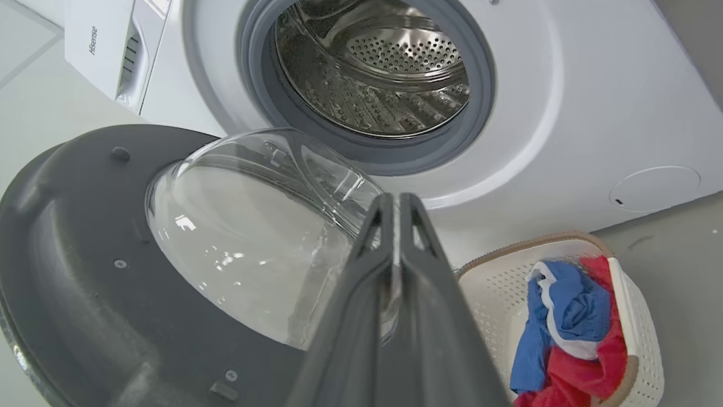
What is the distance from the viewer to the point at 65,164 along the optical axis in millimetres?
294

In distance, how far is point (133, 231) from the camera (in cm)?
28.1

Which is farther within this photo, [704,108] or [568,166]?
[568,166]

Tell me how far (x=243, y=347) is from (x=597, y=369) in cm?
41.9

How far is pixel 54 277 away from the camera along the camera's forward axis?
0.236m

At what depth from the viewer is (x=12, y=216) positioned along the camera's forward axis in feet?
0.831

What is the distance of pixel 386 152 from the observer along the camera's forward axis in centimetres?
61.3

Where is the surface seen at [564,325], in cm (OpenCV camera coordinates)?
(25.4, 15.3, 43.6)

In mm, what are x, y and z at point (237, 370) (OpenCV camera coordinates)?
(-78, 105, 238)

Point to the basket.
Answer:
(624,354)

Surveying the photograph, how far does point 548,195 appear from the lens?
53.1cm

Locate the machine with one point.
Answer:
(581,93)

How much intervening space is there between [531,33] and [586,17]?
5.4 centimetres

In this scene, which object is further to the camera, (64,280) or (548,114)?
(548,114)

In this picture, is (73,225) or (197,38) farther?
(197,38)

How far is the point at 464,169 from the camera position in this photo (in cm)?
55.3

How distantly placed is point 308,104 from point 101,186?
368 millimetres

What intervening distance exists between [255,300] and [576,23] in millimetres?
381

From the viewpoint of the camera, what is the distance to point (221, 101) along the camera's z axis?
554mm
